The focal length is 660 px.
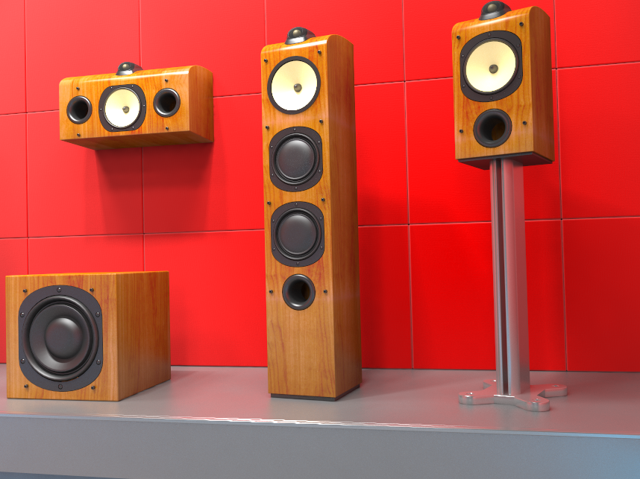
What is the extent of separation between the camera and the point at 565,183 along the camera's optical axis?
2.19m

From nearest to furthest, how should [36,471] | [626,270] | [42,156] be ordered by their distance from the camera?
[36,471] < [626,270] < [42,156]

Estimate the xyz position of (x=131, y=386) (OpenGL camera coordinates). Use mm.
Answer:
(-550, -431, -1920)

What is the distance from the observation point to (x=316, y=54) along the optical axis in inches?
71.8

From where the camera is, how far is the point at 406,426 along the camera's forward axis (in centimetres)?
150

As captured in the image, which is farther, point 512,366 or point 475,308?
point 475,308

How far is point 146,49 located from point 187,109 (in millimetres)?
462

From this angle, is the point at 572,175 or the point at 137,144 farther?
the point at 137,144

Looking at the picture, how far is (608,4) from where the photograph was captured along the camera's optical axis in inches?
85.8

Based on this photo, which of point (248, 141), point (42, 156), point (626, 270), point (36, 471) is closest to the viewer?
point (36, 471)

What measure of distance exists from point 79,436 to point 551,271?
152 centimetres

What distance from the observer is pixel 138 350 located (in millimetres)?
1966

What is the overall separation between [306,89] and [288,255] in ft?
1.54

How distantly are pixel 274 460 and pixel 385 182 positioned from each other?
1100 millimetres

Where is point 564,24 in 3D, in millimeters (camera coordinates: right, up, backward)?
(808, 711, -2207)

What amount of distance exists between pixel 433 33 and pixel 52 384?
1667 mm

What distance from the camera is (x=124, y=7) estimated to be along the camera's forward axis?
254cm

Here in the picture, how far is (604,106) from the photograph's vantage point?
217 cm

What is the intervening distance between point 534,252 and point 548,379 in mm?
419

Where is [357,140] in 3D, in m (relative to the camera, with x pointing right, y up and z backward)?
(0.13, 0.35, -2.34)

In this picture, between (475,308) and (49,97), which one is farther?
(49,97)

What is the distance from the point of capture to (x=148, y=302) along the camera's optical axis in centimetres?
204

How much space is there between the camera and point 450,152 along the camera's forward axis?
7.45ft
